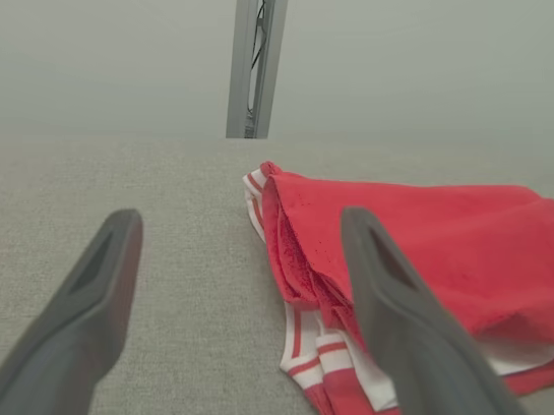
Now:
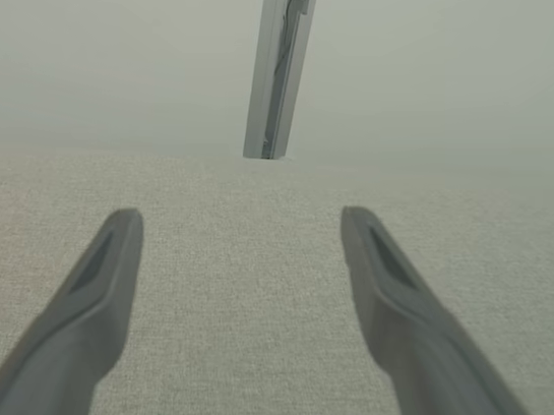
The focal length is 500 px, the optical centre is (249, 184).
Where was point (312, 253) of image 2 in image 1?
hidden
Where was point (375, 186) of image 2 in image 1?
[349, 159]
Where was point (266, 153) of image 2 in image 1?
[249, 135]
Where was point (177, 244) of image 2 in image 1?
[150, 219]
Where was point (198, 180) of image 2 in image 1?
[174, 159]
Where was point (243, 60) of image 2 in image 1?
[221, 43]
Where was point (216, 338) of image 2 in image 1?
[185, 303]
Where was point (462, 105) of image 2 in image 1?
[440, 80]
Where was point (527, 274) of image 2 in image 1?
hidden
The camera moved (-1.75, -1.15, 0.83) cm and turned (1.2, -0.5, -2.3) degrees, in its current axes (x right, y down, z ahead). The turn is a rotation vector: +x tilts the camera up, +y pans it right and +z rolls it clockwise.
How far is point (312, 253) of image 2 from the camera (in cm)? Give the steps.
Match in image 1: hidden, so can't triangulate
Depth ≈ 33.3 cm
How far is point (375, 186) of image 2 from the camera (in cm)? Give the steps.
Match in image 1: (349, 159)
Lens distortion: small
Corrected for the turn = (349, 159) rotated by (-1.2, 0.5, 2.3) degrees = (354, 174)
Parallax in x = 354 - 375 = -21 px
Pixels from centre = 354 - 249 = 105 px
Depth = (focal length × move right - pixels from centre × move ahead) / parallax = (500 × (-1.75) - 105 × 0.83) / (-21) = (-875 - 87.15) / (-21) = -962.15 / (-21) = 45.8 cm
